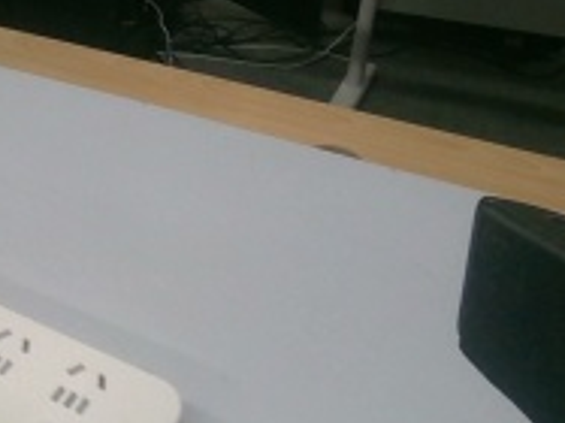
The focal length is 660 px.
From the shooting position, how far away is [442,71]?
2176 mm

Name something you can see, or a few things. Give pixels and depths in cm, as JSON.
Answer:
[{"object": "power strip", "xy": [61, 409], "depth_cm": 27.1}]

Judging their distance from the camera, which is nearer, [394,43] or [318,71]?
[318,71]

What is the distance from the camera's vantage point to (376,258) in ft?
1.37

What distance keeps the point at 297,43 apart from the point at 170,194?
73.91 inches

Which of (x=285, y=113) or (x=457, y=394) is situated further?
(x=285, y=113)

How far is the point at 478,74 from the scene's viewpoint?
2.19 metres

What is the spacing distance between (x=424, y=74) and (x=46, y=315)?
195.1 cm

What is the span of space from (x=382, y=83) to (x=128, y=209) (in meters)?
1.75

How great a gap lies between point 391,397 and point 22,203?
0.25m

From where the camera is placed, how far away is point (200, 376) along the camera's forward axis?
1.087 ft

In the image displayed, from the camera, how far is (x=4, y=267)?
0.37 meters

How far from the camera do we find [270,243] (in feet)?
1.36

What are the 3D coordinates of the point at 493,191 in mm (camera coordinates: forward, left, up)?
(509, -146, 15)

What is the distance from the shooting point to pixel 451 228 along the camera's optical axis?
0.45 metres

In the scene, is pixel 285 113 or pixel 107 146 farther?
pixel 285 113

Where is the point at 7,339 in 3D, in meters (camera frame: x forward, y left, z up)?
(0.293, 0.129, -0.061)

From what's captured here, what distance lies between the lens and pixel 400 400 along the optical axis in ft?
1.11
